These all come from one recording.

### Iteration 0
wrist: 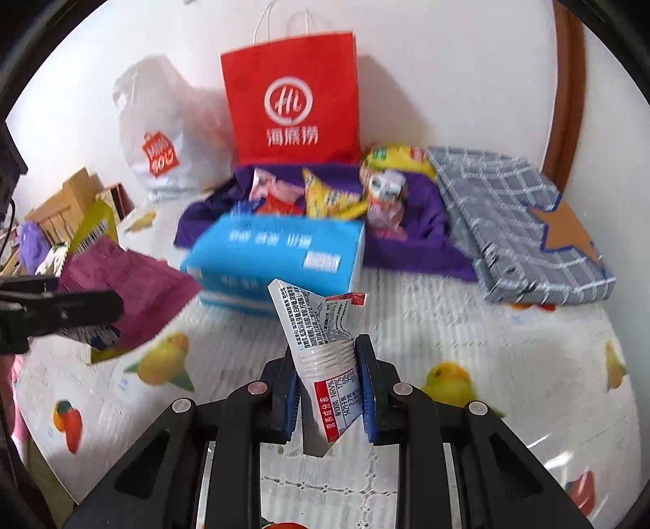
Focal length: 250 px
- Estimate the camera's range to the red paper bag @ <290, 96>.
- About 331 mm.
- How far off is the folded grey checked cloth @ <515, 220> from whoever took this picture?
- About 285 mm.

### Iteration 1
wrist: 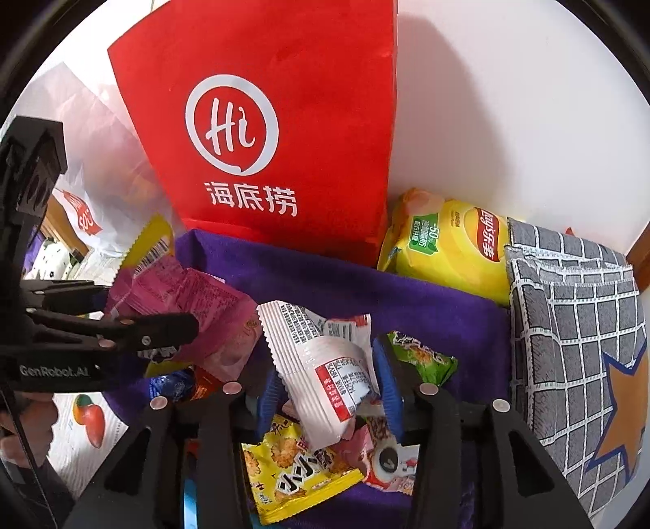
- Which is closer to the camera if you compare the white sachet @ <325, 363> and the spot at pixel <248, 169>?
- The white sachet @ <325, 363>.
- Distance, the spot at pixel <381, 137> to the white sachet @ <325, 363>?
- About 121 mm.
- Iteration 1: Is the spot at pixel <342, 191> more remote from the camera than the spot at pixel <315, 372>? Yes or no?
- Yes.
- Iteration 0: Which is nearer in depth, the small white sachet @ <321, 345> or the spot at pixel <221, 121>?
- The small white sachet @ <321, 345>.
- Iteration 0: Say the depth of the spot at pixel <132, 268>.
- About 121 mm.
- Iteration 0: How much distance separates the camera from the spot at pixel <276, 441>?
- About 63 mm.
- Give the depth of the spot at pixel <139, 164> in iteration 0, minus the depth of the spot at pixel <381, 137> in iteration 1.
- 269 mm.
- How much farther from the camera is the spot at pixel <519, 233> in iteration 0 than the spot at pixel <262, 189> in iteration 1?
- 78 mm.
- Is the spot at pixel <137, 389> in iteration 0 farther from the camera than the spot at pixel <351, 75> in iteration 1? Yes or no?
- Yes.
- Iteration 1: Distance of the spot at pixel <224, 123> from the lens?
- About 142 mm.
